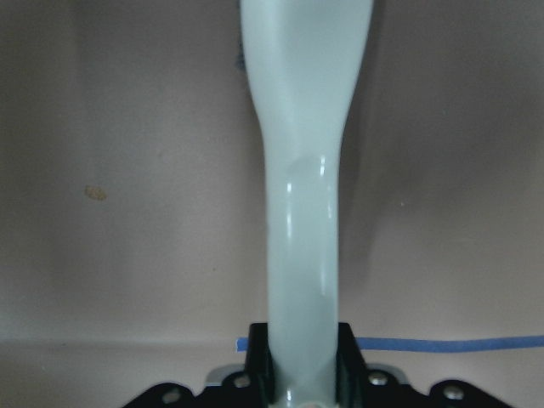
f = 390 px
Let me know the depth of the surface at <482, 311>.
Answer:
246mm
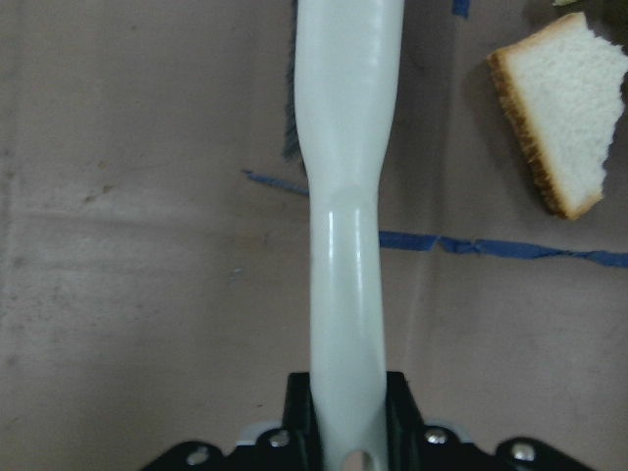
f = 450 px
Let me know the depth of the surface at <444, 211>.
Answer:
281mm
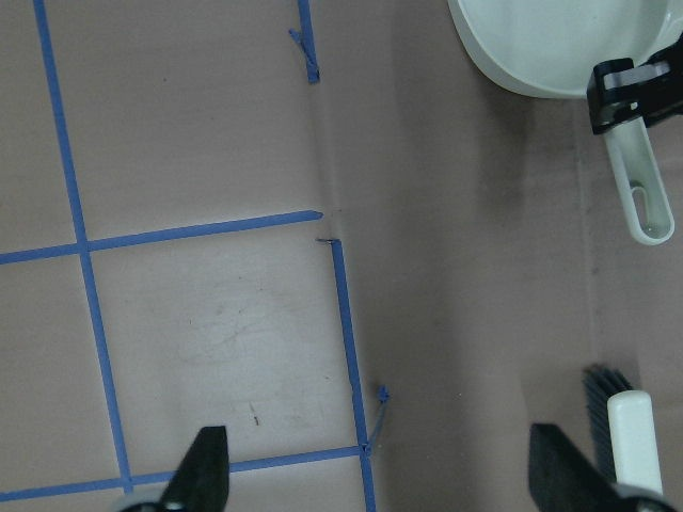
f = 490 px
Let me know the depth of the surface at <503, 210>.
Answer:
474mm
